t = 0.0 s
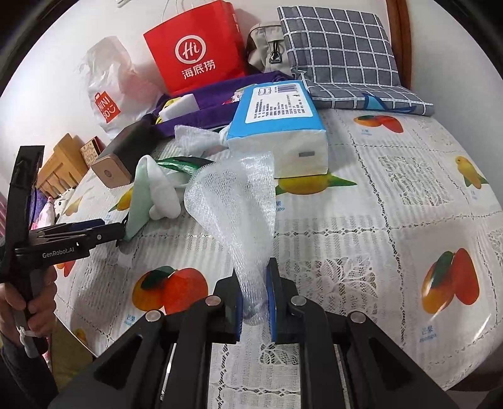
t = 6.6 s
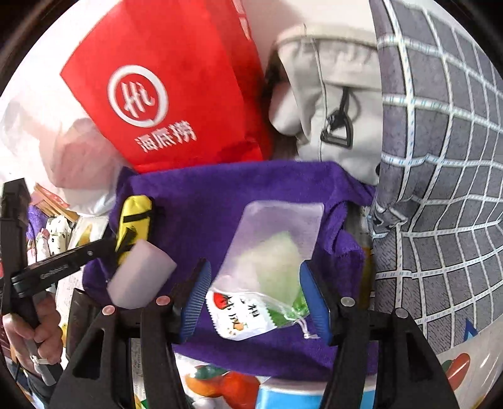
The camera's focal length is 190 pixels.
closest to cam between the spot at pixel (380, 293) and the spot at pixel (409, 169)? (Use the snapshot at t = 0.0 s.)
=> The spot at pixel (380, 293) is closest.
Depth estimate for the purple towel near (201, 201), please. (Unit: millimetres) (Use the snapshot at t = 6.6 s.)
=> The depth is 247 millimetres.
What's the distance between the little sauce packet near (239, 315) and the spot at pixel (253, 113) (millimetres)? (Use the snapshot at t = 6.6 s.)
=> Close to 198 millimetres.
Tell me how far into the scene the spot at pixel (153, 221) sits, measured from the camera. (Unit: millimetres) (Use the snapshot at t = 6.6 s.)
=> Its depth is about 235 millimetres.
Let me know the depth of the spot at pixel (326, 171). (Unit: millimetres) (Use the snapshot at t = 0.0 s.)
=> Looks like 183 millimetres.
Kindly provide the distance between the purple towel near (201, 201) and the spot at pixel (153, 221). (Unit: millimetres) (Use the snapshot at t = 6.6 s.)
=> It's about 73 millimetres.
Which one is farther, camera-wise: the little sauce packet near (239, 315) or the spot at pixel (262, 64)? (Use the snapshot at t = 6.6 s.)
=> The spot at pixel (262, 64), it's more distant.
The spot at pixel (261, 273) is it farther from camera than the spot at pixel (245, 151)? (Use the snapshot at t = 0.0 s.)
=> no
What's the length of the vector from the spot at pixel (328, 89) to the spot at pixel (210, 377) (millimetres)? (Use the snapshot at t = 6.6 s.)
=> That's roughly 301 millimetres.
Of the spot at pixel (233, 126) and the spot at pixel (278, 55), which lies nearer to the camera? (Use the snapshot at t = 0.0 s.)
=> That's the spot at pixel (233, 126).
